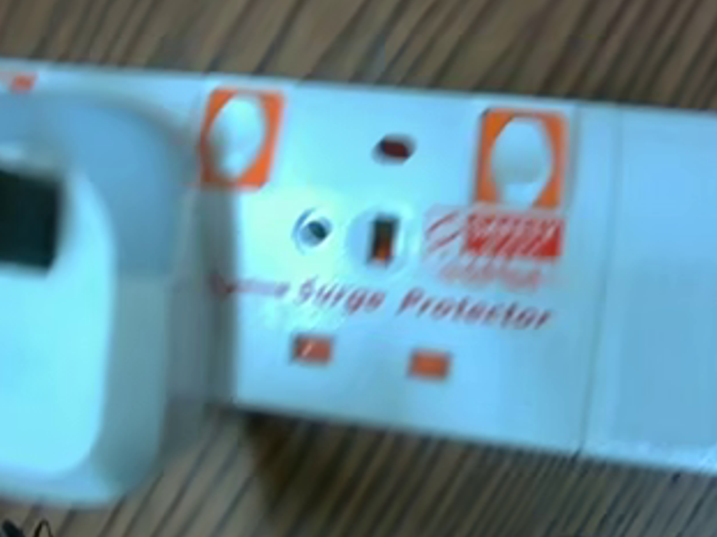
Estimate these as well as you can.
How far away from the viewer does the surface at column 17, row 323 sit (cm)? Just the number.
11.8

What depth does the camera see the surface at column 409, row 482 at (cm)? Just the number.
17.1

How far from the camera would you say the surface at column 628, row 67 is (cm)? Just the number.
16.8

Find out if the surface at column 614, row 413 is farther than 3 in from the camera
Yes.

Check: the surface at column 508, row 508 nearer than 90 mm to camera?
No.

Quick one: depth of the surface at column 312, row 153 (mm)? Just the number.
148

